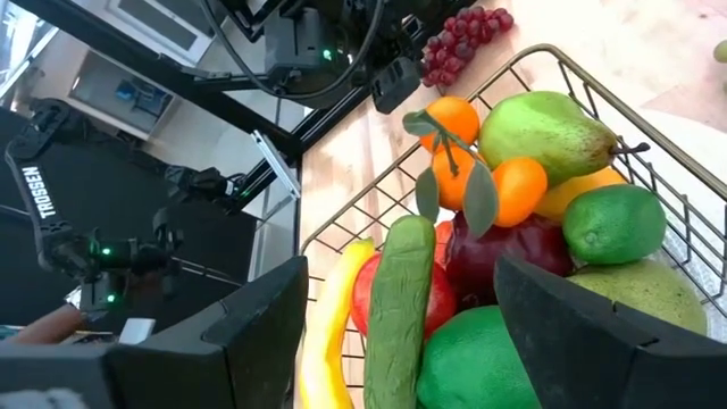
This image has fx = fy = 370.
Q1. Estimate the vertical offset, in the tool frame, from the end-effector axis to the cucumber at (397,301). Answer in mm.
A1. 69 millimetres down

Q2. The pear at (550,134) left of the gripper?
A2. Nope

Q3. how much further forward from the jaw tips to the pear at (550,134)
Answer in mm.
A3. 128 millimetres

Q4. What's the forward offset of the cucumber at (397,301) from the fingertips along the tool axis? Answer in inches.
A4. 3.2 inches

